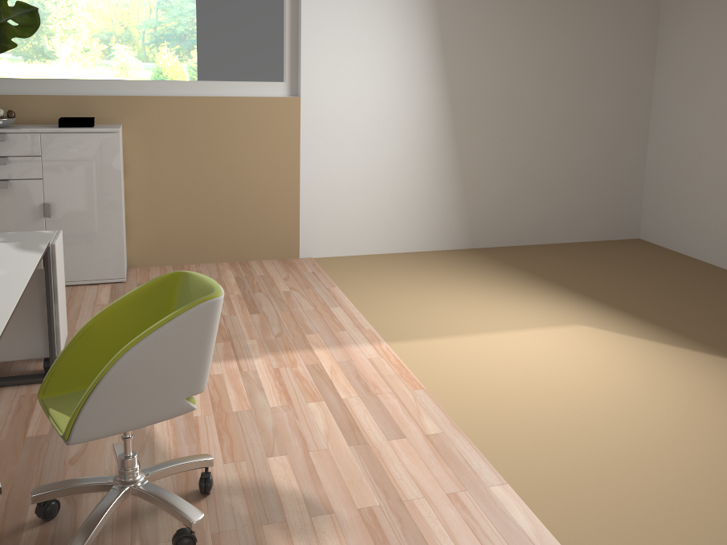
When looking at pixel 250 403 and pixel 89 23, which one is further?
pixel 89 23

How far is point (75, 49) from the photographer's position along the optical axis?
16.3 ft

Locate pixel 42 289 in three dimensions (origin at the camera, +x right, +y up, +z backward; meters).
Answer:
(-1.56, -0.08, -3.47)

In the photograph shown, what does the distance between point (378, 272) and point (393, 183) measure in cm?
83

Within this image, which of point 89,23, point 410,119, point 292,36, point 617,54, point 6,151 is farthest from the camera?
point 617,54

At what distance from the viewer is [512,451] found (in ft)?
9.94

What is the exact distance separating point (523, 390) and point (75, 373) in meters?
2.10

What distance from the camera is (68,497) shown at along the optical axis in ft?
8.74

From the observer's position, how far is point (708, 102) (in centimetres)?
574

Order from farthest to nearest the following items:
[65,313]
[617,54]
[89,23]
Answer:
[617,54] > [89,23] > [65,313]

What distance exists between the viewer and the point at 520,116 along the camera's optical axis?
19.8 ft

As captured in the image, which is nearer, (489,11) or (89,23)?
(89,23)

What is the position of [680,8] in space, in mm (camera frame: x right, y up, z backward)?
(2751, 2276, -5902)

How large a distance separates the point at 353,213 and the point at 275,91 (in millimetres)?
1178

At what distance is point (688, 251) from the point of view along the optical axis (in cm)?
614

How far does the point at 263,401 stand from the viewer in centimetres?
340

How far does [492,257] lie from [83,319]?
10.6ft

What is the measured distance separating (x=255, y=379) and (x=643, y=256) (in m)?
3.90

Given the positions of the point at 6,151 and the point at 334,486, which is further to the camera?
the point at 6,151

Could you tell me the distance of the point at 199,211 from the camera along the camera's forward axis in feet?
17.9

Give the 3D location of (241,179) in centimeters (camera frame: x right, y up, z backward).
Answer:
(-95, 72, -547)

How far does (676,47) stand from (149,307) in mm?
5339

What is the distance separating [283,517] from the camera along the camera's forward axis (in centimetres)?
258
